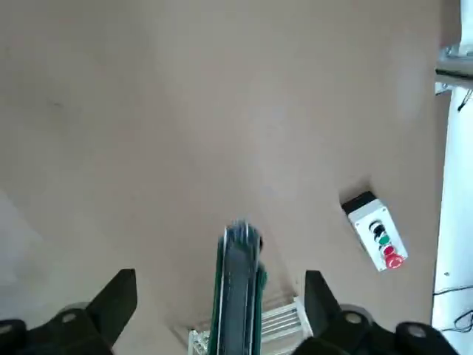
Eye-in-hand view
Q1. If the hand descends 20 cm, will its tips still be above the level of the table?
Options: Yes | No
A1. Yes

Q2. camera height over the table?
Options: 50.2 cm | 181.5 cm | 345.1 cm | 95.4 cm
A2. 50.2 cm

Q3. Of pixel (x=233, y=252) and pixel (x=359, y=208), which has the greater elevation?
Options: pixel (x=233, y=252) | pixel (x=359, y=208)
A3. pixel (x=233, y=252)

